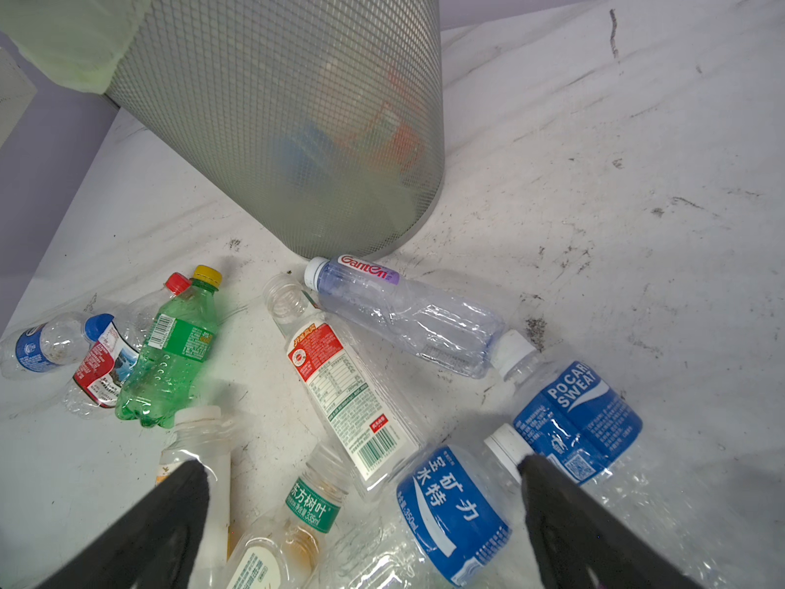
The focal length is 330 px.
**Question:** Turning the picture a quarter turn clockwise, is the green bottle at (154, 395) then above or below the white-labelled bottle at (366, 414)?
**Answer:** above

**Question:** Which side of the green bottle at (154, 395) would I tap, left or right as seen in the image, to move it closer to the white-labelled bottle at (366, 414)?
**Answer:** left

